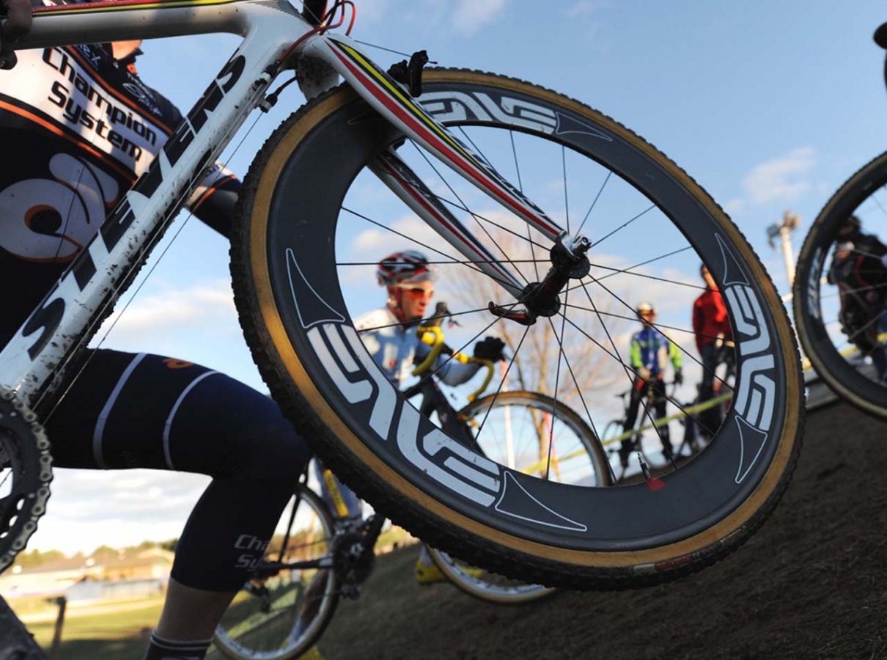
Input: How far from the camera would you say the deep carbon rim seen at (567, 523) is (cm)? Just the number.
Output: 108.5
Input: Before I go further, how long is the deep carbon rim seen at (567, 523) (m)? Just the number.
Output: 0.705
